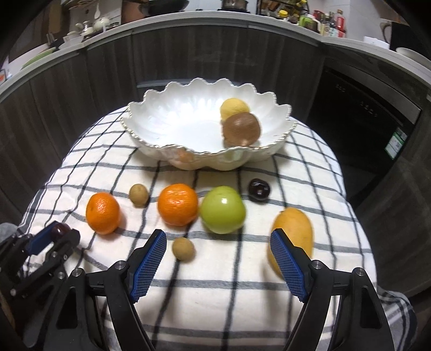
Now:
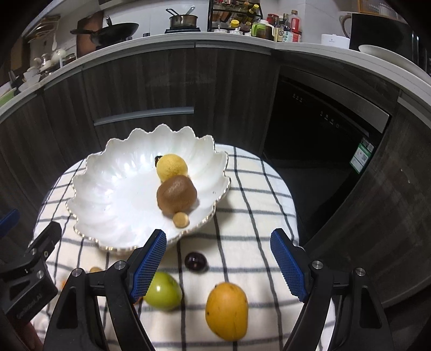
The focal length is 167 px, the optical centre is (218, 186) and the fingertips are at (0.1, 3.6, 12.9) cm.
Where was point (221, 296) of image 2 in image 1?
[290, 218]
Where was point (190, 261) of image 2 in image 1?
[254, 185]
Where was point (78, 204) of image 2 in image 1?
[133, 126]
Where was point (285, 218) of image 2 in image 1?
[334, 175]
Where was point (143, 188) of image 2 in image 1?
[202, 125]
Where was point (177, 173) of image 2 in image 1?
[244, 111]
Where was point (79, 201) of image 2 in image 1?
[134, 124]
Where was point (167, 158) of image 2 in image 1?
[233, 100]
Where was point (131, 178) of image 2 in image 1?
[189, 117]
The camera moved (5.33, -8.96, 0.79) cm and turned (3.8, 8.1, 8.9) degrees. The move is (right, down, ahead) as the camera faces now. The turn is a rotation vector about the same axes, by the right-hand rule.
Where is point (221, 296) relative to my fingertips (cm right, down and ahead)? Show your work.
Same point in image 1: (290, 218)
Lens distortion: too large to triangulate
Depth by eye ≈ 15.5 cm
Right of the camera ≈ 0.4 cm
Down from the camera ≈ 12.1 cm
From the fingertips = (right, down, depth) - fingertips = (0.4, 12.1, 15.5) - (0.1, 3.6, 12.9) = (0.3, 8.5, 2.6) cm
Is that point where the fingertips would close? no
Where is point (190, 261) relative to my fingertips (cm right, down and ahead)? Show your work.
Same point in image 1: (254, 185)
Lens distortion: too large to triangulate
Depth by eye ≈ 19.6 cm
Right of the camera ≈ -3.6 cm
Down from the camera ≈ 9.6 cm
From the fingertips = (right, down, depth) - fingertips = (-3.6, 9.6, 19.6) - (0.1, 3.6, 12.9) = (-3.7, 6.0, 6.7) cm
Is that point where the fingertips would close? no
